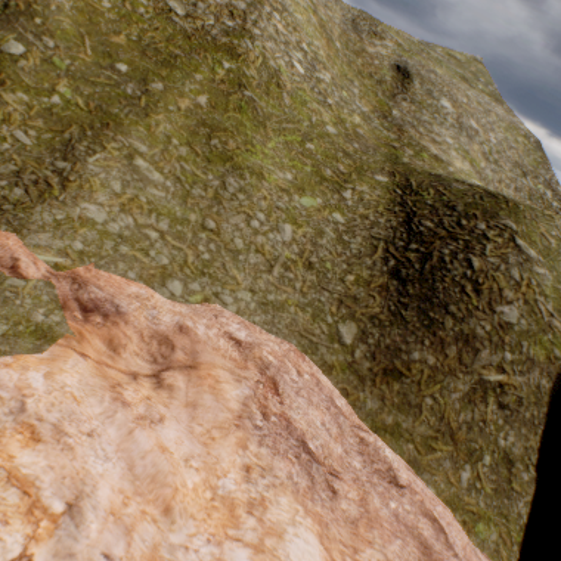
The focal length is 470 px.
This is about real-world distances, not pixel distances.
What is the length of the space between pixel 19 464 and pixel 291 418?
10706 mm

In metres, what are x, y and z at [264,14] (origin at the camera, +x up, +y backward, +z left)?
(25.62, -44.49, 1.45)

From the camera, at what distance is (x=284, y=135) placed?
36.6 m

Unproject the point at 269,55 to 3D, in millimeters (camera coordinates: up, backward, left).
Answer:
(20102, -41409, 949)

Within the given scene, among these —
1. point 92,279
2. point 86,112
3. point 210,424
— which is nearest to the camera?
point 210,424

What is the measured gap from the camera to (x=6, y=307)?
64.4ft

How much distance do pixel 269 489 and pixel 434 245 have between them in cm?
1998

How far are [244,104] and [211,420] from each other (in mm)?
25274

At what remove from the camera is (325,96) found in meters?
44.9

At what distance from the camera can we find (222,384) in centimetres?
2115

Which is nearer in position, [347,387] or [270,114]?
[347,387]

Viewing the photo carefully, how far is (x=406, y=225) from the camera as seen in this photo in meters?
33.2

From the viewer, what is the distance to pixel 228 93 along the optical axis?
35739mm

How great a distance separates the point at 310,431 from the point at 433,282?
13.8m

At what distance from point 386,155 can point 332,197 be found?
463 inches

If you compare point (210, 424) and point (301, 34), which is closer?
point (210, 424)

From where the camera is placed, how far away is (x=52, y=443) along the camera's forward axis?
16528 millimetres

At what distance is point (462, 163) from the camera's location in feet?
166

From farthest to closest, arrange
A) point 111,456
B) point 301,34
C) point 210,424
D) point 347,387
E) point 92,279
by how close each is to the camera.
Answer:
1. point 301,34
2. point 347,387
3. point 92,279
4. point 210,424
5. point 111,456

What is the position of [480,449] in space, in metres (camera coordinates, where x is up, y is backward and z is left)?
(-9.30, -26.46, -11.10)

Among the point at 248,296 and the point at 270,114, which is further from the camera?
the point at 270,114

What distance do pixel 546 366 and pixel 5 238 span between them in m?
31.3

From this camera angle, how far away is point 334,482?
66.3 feet
